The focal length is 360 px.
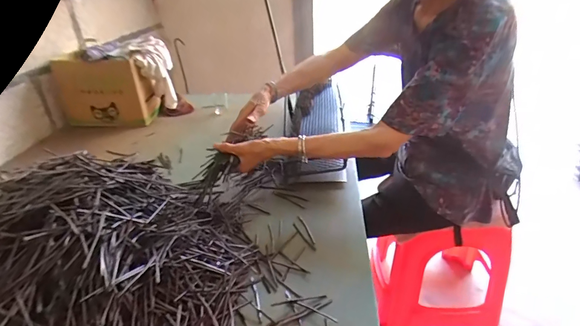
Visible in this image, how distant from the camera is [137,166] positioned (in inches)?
29.81

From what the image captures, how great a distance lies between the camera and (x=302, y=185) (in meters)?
0.912

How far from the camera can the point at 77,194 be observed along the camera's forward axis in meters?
0.581

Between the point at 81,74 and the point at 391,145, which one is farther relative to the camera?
the point at 81,74

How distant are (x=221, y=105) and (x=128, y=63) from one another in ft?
1.317

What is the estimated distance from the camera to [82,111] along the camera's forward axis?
132.1cm

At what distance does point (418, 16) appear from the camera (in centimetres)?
86.6

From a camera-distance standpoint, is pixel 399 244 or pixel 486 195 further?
pixel 399 244

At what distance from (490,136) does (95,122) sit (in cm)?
130.0

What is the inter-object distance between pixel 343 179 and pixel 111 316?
600 millimetres

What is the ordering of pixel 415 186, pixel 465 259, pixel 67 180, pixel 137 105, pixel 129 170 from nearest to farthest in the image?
1. pixel 67 180
2. pixel 129 170
3. pixel 415 186
4. pixel 137 105
5. pixel 465 259

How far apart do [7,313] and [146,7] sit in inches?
81.82

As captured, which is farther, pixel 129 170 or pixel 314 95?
pixel 314 95

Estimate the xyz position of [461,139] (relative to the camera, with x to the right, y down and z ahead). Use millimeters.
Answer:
(409, -56, 863)

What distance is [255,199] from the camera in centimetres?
86.3

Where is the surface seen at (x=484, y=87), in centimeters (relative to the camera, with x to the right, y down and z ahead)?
(42.3, -16.5, 78.6)

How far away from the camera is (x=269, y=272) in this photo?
66.2 cm

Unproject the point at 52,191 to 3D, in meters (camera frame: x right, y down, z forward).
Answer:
(-0.371, 0.045, 0.564)

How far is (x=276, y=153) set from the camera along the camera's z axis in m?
0.793

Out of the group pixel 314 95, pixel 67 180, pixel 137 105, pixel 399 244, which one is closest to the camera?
pixel 67 180

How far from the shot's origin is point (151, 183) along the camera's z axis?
72.9cm

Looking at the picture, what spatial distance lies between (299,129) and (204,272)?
586mm

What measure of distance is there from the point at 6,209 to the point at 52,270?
0.429ft
